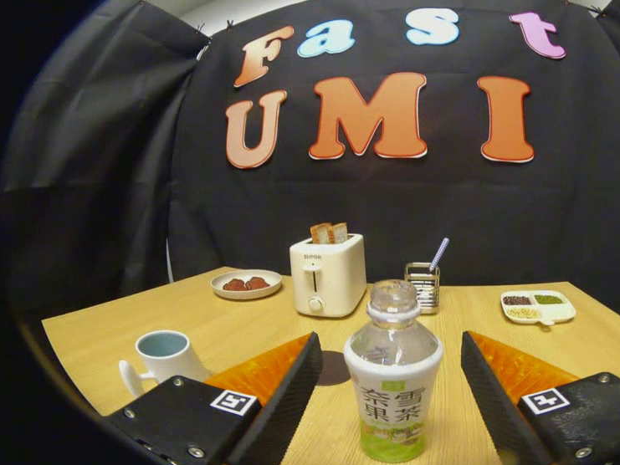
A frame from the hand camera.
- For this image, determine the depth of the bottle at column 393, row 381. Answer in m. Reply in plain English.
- The z-distance from the camera to the bottle at column 393, row 381 is 0.131 m.
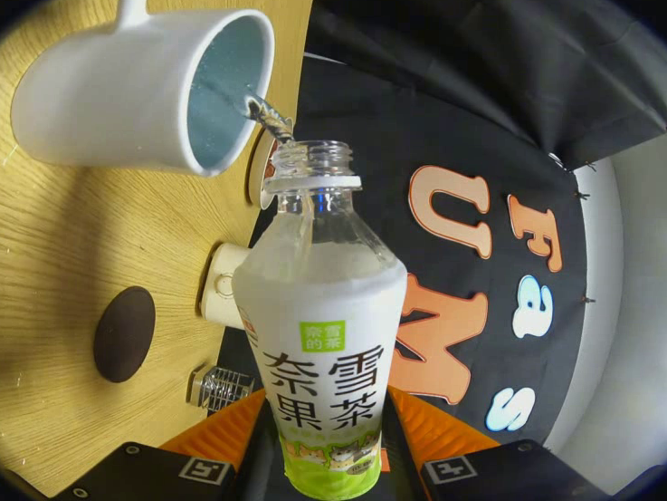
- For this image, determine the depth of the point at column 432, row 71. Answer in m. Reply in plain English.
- The z-distance from the camera to the point at column 432, row 71 is 0.785 m.
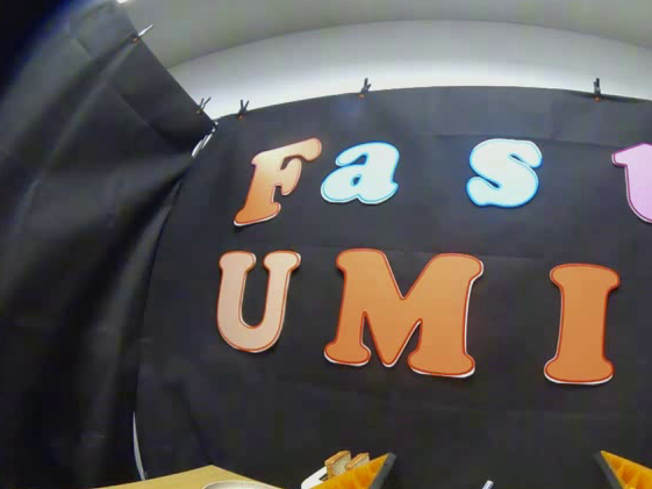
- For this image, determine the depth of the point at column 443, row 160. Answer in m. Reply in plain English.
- The z-distance from the camera to the point at column 443, row 160 is 0.917 m.
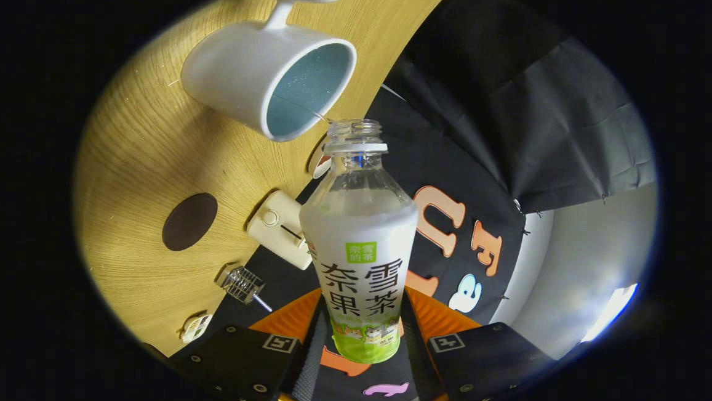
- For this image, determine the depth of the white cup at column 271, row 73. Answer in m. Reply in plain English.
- The z-distance from the camera to the white cup at column 271, row 73 is 0.046 m.
